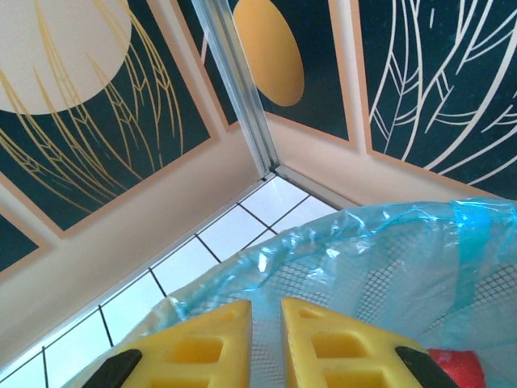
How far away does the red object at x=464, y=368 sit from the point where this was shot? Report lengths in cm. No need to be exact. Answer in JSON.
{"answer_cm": 17}
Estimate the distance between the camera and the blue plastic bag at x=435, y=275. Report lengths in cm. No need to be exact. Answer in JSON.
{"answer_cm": 15}
